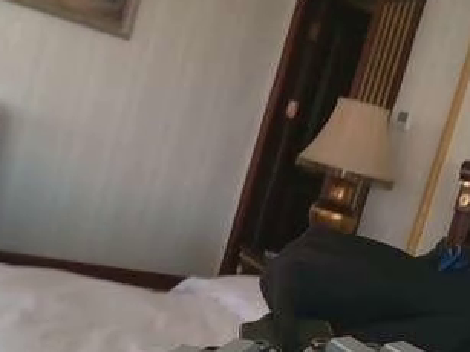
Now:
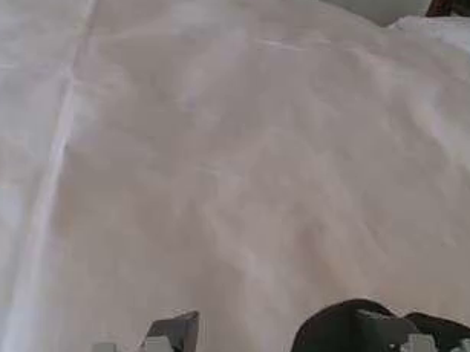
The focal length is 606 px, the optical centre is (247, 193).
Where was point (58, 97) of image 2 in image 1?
out of view
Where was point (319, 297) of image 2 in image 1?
out of view
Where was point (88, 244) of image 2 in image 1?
out of view
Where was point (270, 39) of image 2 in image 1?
out of view
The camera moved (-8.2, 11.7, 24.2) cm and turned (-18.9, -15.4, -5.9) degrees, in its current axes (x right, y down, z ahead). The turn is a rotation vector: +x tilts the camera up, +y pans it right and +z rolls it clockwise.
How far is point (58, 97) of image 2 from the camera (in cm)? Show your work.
In image 1: out of view, so can't triangulate
Depth ≈ 44.5 cm
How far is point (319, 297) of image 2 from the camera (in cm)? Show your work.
In image 1: out of view, so can't triangulate
Depth ≈ 34.4 cm
